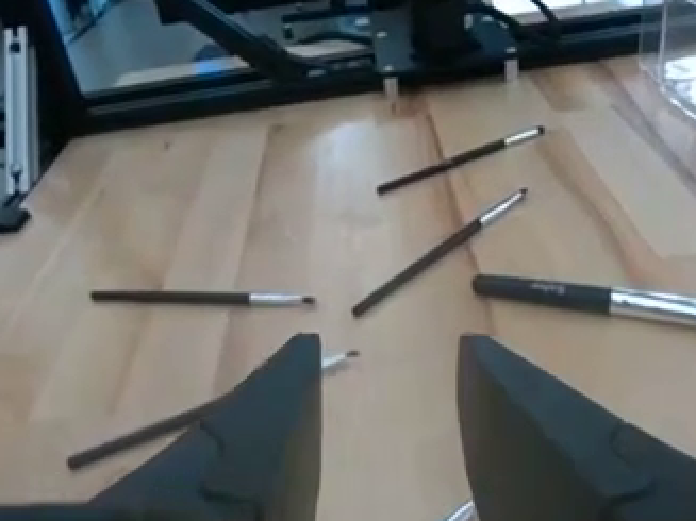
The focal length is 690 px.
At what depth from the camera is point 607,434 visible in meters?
0.074

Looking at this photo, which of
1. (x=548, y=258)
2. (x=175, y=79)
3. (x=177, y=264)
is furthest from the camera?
(x=175, y=79)

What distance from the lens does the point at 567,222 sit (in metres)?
0.412

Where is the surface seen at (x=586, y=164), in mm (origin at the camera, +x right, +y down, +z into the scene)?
(159, -64, 465)

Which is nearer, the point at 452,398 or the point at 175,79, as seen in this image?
the point at 452,398

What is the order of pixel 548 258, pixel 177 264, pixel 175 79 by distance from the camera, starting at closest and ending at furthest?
pixel 548 258, pixel 177 264, pixel 175 79

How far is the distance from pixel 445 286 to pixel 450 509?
0.461ft

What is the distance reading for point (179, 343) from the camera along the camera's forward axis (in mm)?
368

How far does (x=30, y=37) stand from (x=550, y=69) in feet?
1.507

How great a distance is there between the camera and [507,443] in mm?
86

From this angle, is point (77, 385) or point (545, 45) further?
point (545, 45)

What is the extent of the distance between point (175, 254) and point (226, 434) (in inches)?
15.25

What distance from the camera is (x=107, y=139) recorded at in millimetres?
637

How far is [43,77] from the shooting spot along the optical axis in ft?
2.023

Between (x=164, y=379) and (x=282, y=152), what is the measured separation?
256 millimetres

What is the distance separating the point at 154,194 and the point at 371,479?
0.321m

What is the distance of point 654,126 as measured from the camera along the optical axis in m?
0.498

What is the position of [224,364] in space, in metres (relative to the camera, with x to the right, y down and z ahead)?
(-0.062, 0.052, 0.349)

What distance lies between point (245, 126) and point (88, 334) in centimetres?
28.3

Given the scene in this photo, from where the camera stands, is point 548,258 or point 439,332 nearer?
point 439,332

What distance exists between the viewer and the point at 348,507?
269mm

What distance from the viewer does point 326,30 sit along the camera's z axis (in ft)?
2.428

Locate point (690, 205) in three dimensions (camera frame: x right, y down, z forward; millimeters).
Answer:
(201, -33, 409)
